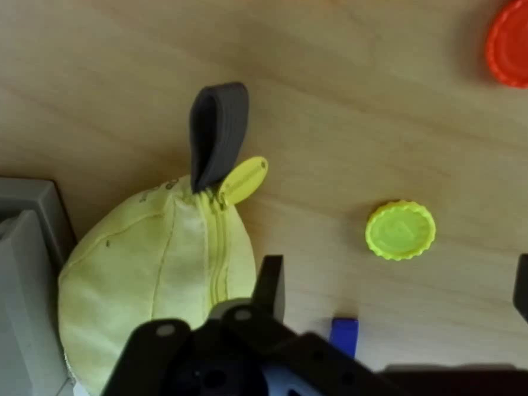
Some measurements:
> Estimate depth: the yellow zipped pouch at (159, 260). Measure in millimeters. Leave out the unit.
171
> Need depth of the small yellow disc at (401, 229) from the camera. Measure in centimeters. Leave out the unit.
20.1
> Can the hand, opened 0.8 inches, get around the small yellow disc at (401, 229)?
No.
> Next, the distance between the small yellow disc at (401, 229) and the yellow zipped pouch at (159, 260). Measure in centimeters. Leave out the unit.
10.6
